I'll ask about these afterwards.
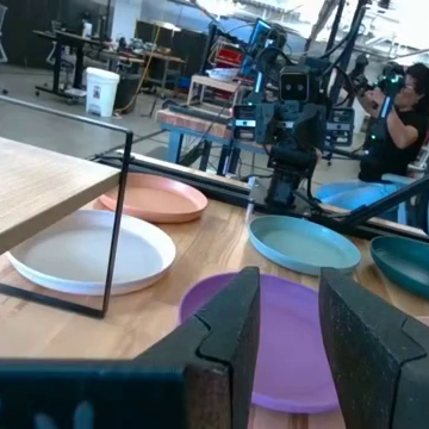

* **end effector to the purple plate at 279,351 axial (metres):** 0.21
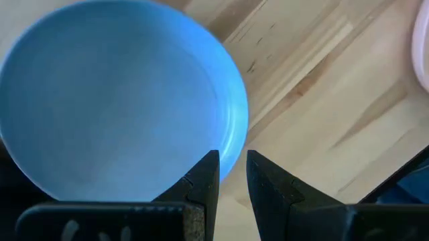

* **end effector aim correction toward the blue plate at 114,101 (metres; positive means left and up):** [+0.10, +0.01]
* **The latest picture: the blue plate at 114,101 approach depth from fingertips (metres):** 0.10
